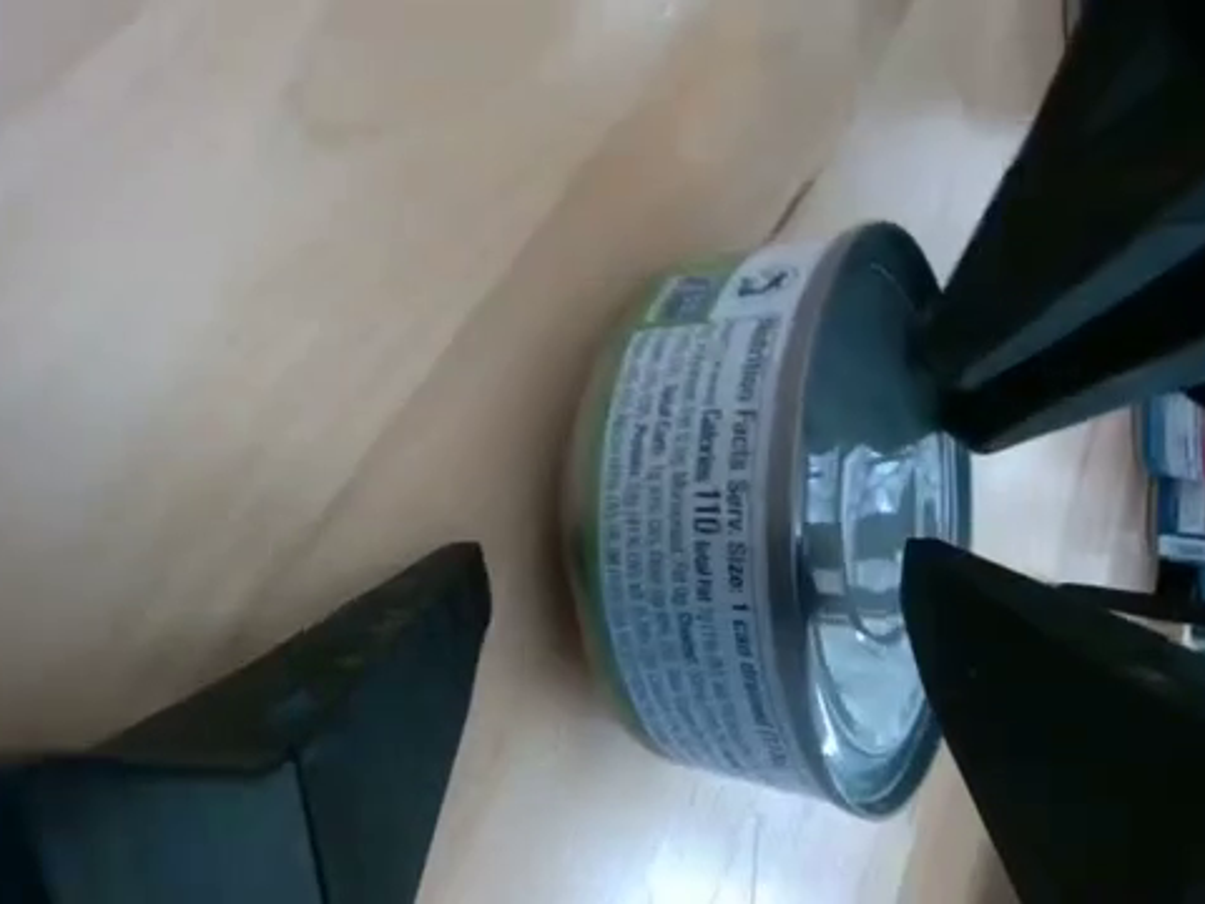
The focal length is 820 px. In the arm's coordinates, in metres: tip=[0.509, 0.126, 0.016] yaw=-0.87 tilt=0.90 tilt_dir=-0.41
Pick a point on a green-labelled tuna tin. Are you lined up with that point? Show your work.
Green-labelled tuna tin: pixel (764, 473)
Going straight down, the gripper lands at: (680, 593)
Offset right in the picture ≈ -0.006 m, ignoring height (the point only appears right of the landing spot because of the viewpoint)
Offset up in the picture ≈ 0.017 m
Picture right, in the arm's axes = (cos(yaw), sin(yaw)) = (cos(-0.87), sin(-0.87)) = (0.645, -0.764)
Picture up, in the arm's axes = (-sin(yaw), cos(yaw)) = (0.764, 0.645)
Move = offset right × picture right + offset up × picture up = -0.006 × (0.645, -0.764) + 0.017 × (0.764, 0.645) = (0.009, 0.016) m
Goal = tip + move = (0.509, 0.126) + (0.009, 0.016) = (0.518, 0.142) m
Length of the move = √(0.009² + 0.016²) = 0.018 m
Lined up (within 0.02 m)? 0.018 < 0.02, so yes
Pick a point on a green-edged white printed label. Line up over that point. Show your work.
Green-edged white printed label: pixel (686, 453)
Going straight down, the gripper lands at: (680, 593)
Offset right in the picture ≈ -0.007 m
Offset up in the picture ≈ 0.019 m
Picture right, in the arm's axes = (cos(yaw), sin(yaw)) = (cos(-0.87), sin(-0.87)) = (0.645, -0.764)
Picture up, in the arm's axes = (-sin(yaw), cos(yaw)) = (0.764, 0.645)
Move = offset right × picture right + offset up × picture up = -0.007 × (0.645, -0.764) + 0.019 × (0.764, 0.645) = (0.010, 0.018) m
Goal = tip + move = (0.509, 0.126) + (0.010, 0.018) = (0.519, 0.144) m
Length of the move = √(0.010² + 0.018²) = 0.021 m
Lined up before moving (within 0.02 m)? 0.021 ≥ 0.02, so no
